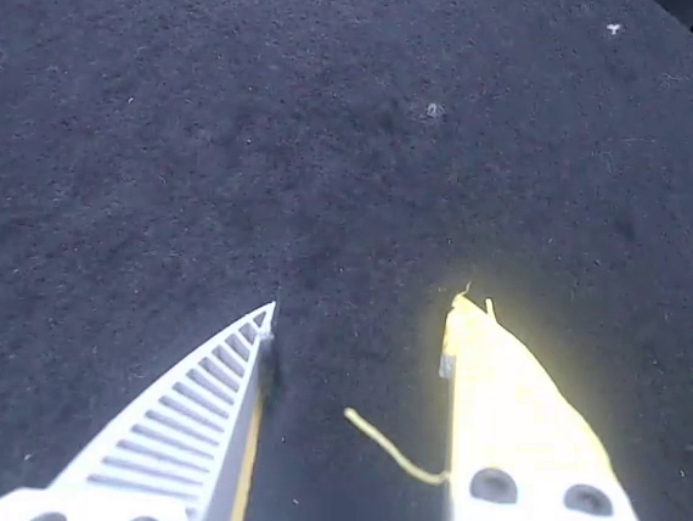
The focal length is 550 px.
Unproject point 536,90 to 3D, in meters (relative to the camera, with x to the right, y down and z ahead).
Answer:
(0.094, -0.084, 0.272)

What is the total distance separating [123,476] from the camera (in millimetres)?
81

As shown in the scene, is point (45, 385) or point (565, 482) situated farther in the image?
point (45, 385)

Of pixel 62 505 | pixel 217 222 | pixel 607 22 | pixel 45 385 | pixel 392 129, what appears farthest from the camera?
pixel 607 22

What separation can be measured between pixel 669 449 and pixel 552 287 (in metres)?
0.071

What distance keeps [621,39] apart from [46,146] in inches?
11.91

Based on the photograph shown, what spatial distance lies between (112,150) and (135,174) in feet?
0.040

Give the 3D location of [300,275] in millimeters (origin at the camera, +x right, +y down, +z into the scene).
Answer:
(-16, 5, 192)

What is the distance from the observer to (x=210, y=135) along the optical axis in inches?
8.10

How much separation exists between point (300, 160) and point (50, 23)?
107mm

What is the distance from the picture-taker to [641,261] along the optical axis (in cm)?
24.3

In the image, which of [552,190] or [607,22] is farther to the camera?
[607,22]

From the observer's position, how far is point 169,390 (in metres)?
0.098

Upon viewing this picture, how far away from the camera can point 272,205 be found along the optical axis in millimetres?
201

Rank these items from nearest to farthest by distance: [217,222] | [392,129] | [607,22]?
[217,222], [392,129], [607,22]

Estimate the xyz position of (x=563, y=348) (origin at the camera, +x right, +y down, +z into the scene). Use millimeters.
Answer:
(82, 33, 212)

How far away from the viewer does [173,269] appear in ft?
0.591

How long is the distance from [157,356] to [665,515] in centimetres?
18.0

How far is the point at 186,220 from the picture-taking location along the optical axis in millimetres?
189

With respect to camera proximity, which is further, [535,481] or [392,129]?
[392,129]

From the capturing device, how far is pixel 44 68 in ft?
0.649

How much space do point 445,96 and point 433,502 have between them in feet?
0.554

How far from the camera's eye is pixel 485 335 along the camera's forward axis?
0.118 m
